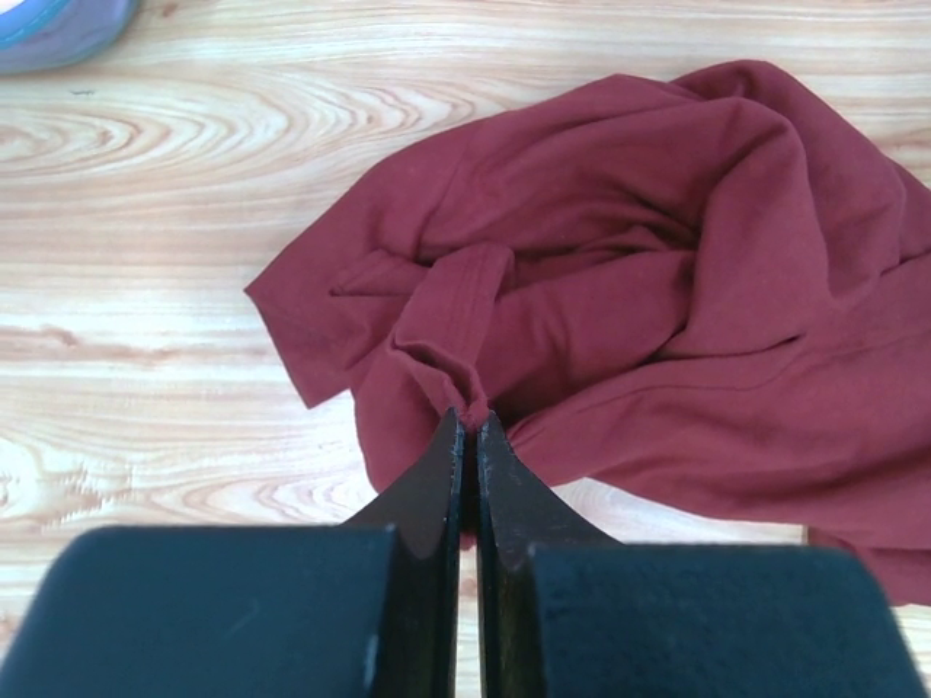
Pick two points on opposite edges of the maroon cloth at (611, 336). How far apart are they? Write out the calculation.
Real span ~ 19.2 cm
Edges: (582, 475), (667, 83)
Span in pixels = sqrt((667 - 582)**2 + (475 - 83)**2) = 401 px
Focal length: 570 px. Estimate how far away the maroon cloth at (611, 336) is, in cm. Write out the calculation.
Distance from the camera = focal length * real span / span in pixels = 570 * 19.2 / 401 = 27.3 cm
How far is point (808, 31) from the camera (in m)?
0.297
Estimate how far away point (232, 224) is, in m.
0.311
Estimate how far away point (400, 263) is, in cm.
27.9
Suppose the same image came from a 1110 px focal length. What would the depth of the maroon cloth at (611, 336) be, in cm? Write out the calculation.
Distance from the camera = focal length * real span / span in pixels = 1110 * 19.2 / 401 = 53.1 cm
